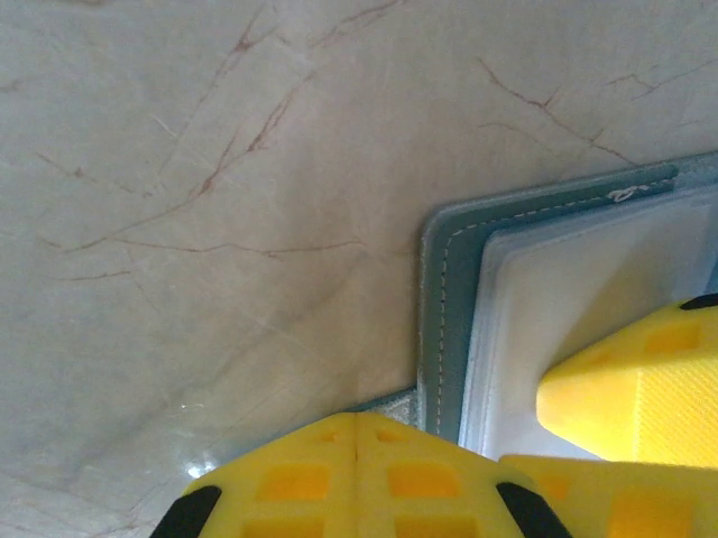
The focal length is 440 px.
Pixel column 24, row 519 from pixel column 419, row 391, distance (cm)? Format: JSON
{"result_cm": 7.5}
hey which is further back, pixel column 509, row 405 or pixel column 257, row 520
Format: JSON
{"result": "pixel column 509, row 405"}
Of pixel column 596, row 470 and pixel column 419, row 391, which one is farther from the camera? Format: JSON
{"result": "pixel column 419, row 391"}
